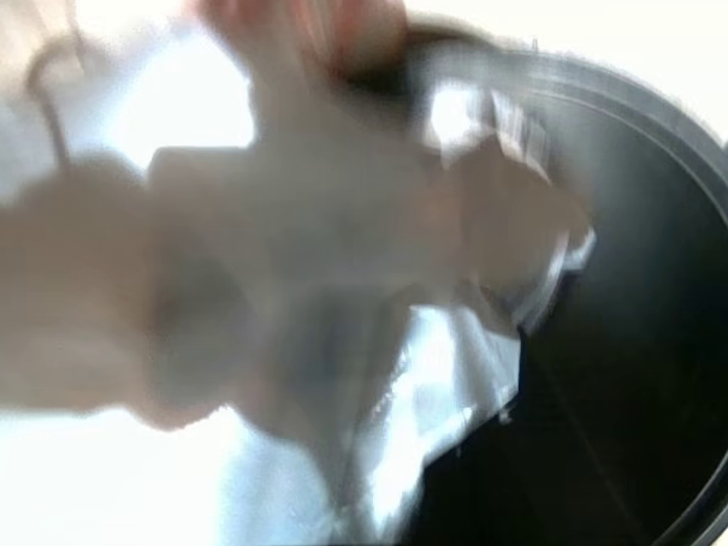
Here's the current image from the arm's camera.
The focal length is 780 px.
Range to the spot at pixel (10, 13)? (in centimetres) Answer in a sentence.
Answer: Looking through the camera, the spot at pixel (10, 13) is about 52.7 cm away.
What's the z-distance of the spot at pixel (12, 24) from the camera? (in centimetres) Answer in a sentence.
Answer: The scene depth at the spot at pixel (12, 24) is 52.9 cm.
Depth of the spot at pixel (538, 9) from the viewer? (in centimetres) Answer in a sentence.
Answer: The z-distance from the camera to the spot at pixel (538, 9) is 51.4 cm.
What's the as-the-crow-flies distance from the spot at pixel (10, 13) to the spot at pixel (538, 9)? (in centimetres) Answer in a sentence.
Answer: Going straight from the spot at pixel (10, 13) to the spot at pixel (538, 9) covers 33.9 cm.
Distance of the spot at pixel (678, 22) from the lens? (in centimetres) Answer in a sentence.
Answer: The camera is separated from the spot at pixel (678, 22) by 51.3 cm.
Estimate the true distance between the spot at pixel (12, 24) and the spot at pixel (678, 22). (in centimetres) Answer in a sentence.
Answer: The actual distance between the spot at pixel (12, 24) and the spot at pixel (678, 22) is close to 42.7 cm.
